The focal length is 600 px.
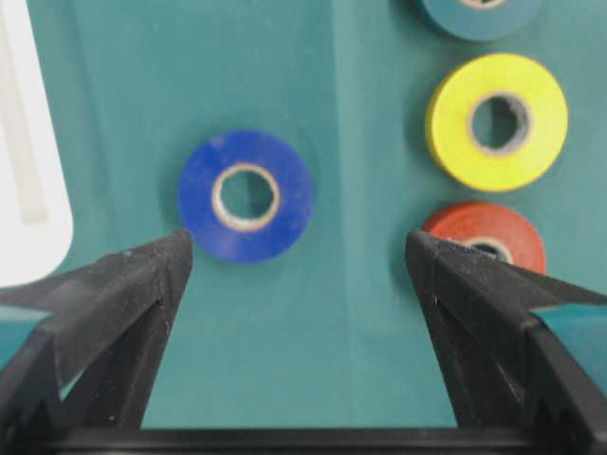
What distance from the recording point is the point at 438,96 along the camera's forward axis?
0.33 m

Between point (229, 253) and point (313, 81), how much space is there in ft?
0.36

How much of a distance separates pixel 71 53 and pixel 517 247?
0.27 m

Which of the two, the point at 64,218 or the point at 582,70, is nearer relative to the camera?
the point at 64,218

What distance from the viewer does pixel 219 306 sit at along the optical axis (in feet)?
1.20

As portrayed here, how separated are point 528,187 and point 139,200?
0.23 meters

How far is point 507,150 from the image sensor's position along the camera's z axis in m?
0.34

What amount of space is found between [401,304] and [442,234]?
5.4 centimetres

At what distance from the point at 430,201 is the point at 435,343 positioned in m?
0.22

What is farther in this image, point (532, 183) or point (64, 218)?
point (532, 183)

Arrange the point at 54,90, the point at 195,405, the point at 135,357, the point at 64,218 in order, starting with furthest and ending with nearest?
the point at 195,405, the point at 54,90, the point at 64,218, the point at 135,357

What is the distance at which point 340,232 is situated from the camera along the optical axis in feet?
1.17

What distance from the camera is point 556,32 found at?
34.1cm

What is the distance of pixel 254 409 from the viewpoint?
0.38m

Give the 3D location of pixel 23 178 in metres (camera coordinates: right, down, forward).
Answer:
(-0.155, -0.025, 0.344)

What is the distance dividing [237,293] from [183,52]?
0.469ft

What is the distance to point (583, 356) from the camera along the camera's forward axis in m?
0.09

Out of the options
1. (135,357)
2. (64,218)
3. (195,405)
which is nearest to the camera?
(135,357)

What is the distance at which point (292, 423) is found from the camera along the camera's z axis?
15.06 inches

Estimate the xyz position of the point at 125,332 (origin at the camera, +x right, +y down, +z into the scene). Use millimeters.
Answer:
(-39, 25, 139)

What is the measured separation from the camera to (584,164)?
1.164 feet

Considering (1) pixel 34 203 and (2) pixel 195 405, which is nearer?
(1) pixel 34 203

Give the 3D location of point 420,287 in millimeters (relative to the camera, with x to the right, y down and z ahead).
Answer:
(32, 17, 154)
